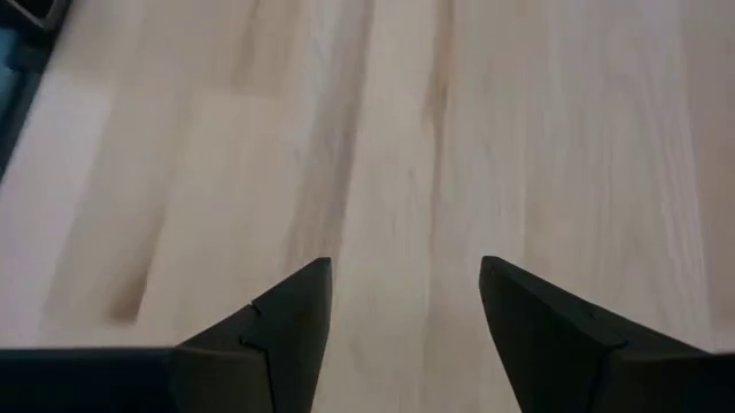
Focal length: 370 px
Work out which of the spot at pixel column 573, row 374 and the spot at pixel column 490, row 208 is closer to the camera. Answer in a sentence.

From the camera's viewpoint, the closer of the spot at pixel column 573, row 374 and the spot at pixel column 490, row 208 is the spot at pixel column 573, row 374.

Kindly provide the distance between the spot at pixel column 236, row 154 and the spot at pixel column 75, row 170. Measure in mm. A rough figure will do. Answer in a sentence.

Going straight from the spot at pixel column 236, row 154 to the spot at pixel column 75, row 170 covers 88 mm.

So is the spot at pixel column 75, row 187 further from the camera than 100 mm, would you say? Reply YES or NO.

YES

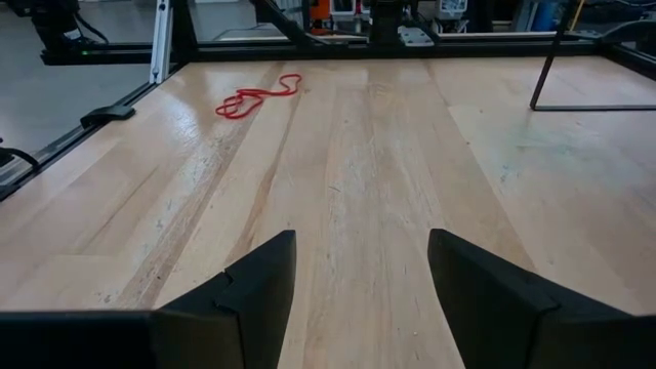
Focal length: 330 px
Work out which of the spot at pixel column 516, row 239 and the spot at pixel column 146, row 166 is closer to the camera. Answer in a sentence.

From the camera's viewpoint, the closer of the spot at pixel column 516, row 239 and the spot at pixel column 146, row 166 is the spot at pixel column 516, row 239.

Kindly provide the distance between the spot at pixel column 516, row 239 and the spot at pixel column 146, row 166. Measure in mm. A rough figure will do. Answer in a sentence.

Going straight from the spot at pixel column 516, row 239 to the spot at pixel column 146, row 166 covers 329 mm.

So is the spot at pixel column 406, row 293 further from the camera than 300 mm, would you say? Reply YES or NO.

NO

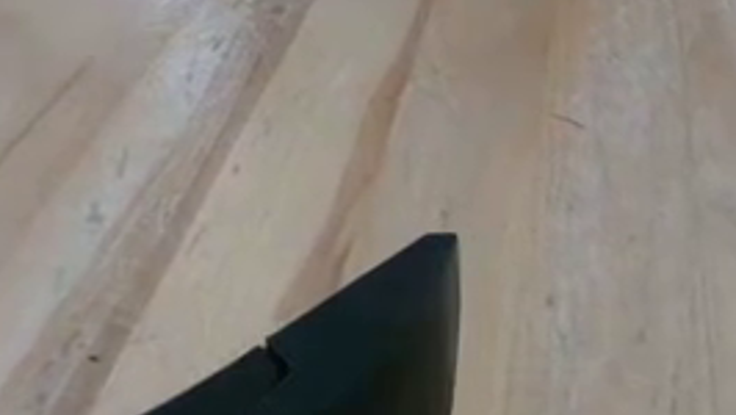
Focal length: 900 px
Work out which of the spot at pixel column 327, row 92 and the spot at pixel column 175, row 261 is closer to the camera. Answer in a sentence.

From the camera's viewpoint, the closer of the spot at pixel column 327, row 92 and the spot at pixel column 175, row 261 is the spot at pixel column 175, row 261.

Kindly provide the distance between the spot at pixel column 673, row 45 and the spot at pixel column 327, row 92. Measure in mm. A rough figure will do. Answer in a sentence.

Going straight from the spot at pixel column 673, row 45 to the spot at pixel column 327, row 92 covers 121 mm.

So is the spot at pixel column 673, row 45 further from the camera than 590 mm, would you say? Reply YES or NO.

NO

